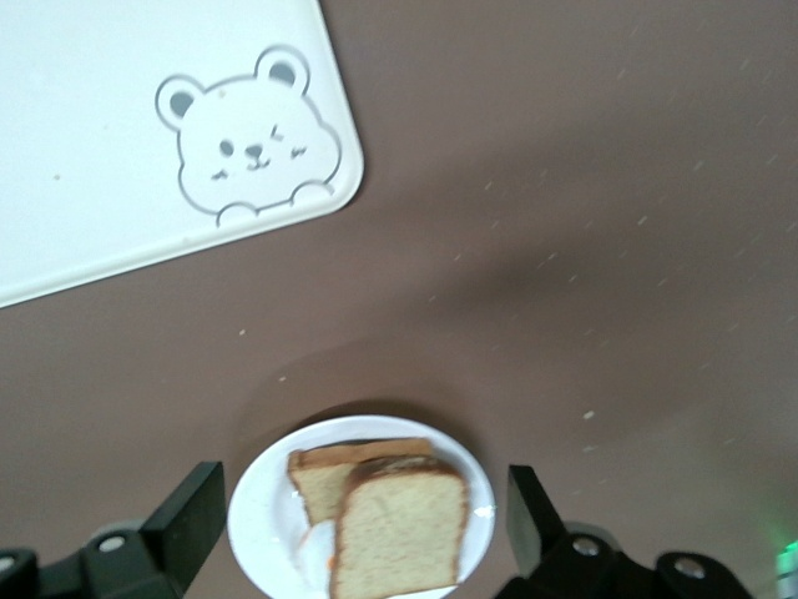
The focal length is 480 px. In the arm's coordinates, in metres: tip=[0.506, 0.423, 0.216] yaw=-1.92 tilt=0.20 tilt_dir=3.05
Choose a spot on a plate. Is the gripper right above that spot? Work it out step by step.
Plate: pixel (268, 501)
Spot straight below the gripper: (369, 291)
Offset right in the image ≈ -0.091 m
Offset up in the image ≈ -0.177 m
Image right, in the arm's axes = (cos(yaw), sin(yaw)) = (cos(-1.92), sin(-1.92)) = (-0.342, -0.940)
Image up, in the arm's axes = (-sin(yaw), cos(yaw)) = (0.940, -0.342)
Move = offset right * image right + offset up * image up = -0.091 * (-0.342, -0.940) + (-0.177) * (0.940, -0.342) = (-0.135, 0.146) m
Goal = tip + move = (0.506, 0.423) + (-0.135, 0.146) = (0.371, 0.569) m
Length of the move = sqrt((-0.135)^2 + 0.146^2) = 0.199 m
Lined up (within 0.02 m)? 0.199 >= 0.02, so no
